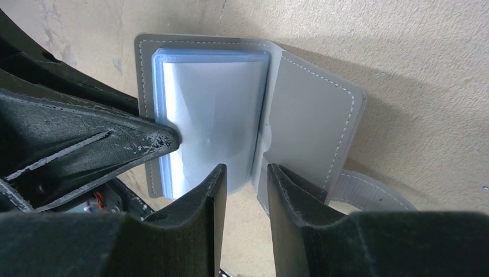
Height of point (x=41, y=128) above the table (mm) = 106
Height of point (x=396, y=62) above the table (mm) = 0
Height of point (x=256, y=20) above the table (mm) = 0
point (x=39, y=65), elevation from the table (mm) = 93
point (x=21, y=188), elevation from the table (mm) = 122
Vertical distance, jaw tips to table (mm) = 36
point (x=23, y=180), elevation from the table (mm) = 120
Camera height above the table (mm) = 139
